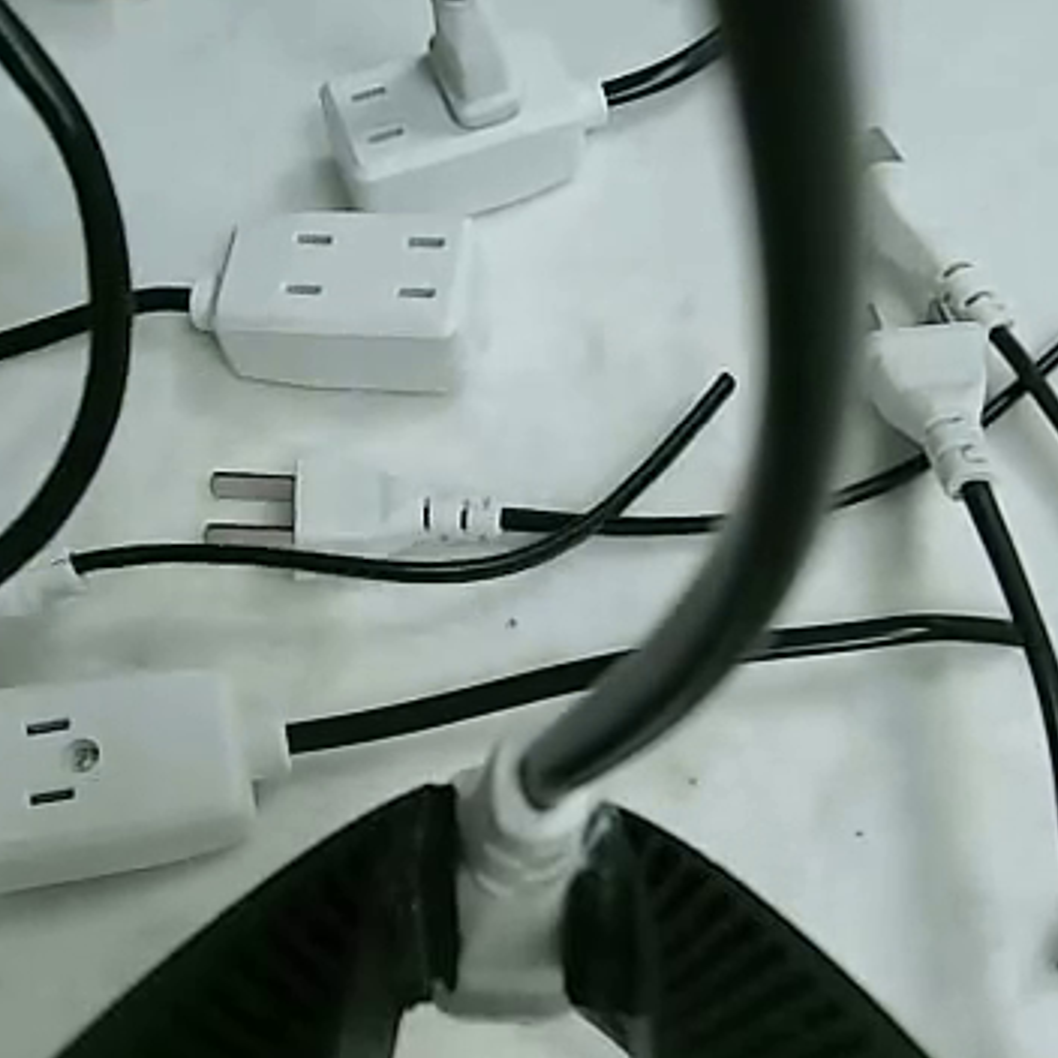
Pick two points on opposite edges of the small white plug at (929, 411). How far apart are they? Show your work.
Physical size ≈ 1.8 cm
Edges: (878, 414), (980, 409)
Apparent size = √((980 − 878)² + (414 − 409)²) = 102 px
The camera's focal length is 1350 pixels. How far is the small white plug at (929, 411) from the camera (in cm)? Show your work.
Depth = focal length × physical size / apparent size = 1350 × 1.8 / 102 = 23.8 cm
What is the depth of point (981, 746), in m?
0.232
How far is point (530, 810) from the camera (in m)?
0.125
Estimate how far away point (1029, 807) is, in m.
0.227
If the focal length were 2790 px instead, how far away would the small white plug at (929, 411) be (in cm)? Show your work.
Depth = focal length × physical size / apparent size = 2790 × 1.8 / 102 = 49.2 cm
